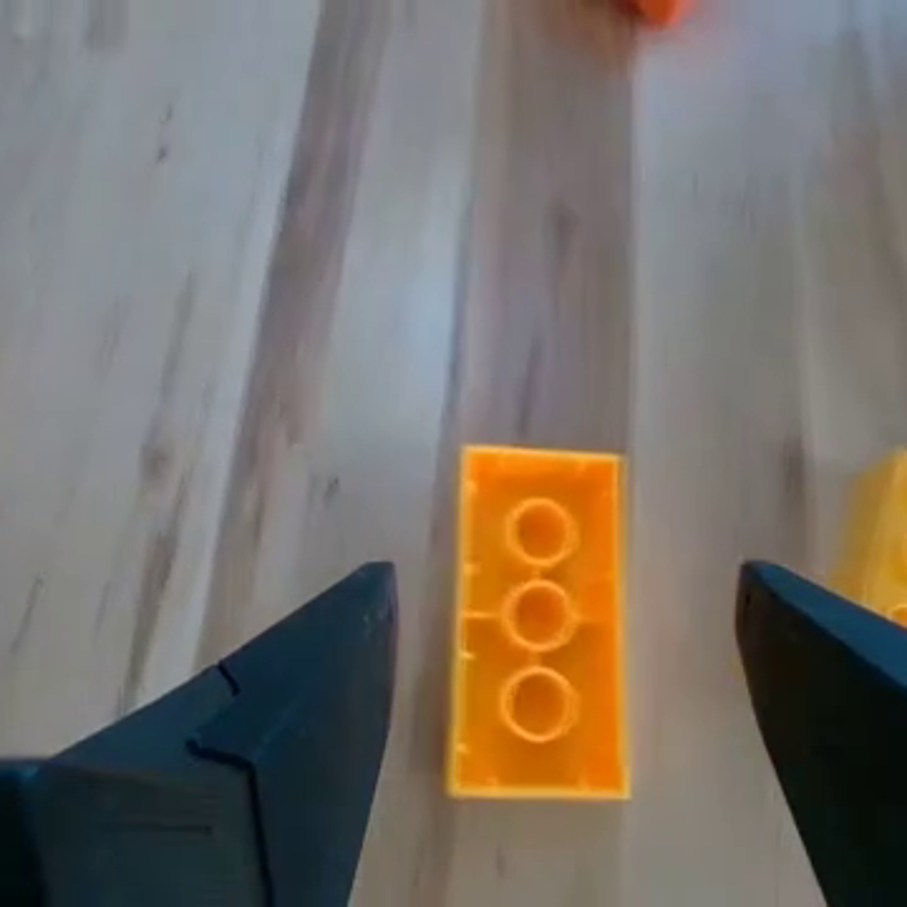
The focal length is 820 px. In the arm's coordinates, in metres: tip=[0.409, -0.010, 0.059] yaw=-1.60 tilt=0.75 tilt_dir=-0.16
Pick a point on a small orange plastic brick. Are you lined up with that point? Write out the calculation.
Small orange plastic brick: pixel (537, 671)
Spot straight below the gripper: (526, 646)
Error right in the image ≈ 0.002 m
Error up in the image ≈ -0.004 m
Image right, in the arm's axes = (cos(yaw), sin(yaw)) = (cos(-1.60), sin(-1.60)) = (-0.029, -1.000)
Image up, in the arm's axes = (-sin(yaw), cos(yaw)) = (1.000, -0.029)
Move = error right × image right + error up × image up = 0.002 × (-0.029, -1.000) + (-0.004) × (1.000, -0.029) = (-0.004, -0.002) m
Target = tip + move = (0.409, -0.010) + (-0.004, -0.002) = (0.405, -0.012) m
Length of the move = √((-0.004)² + (-0.002)²) = 0.004 m
Lined up (within 0.02 m)? 0.004 < 0.02, so yes
